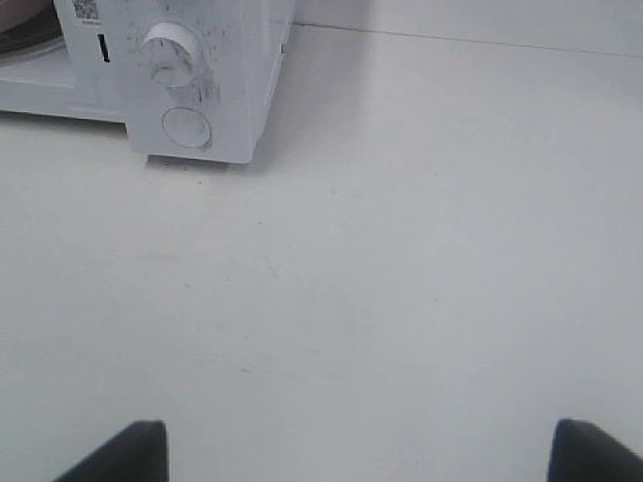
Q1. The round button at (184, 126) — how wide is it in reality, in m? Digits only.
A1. 0.035

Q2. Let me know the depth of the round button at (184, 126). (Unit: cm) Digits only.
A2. 49.3

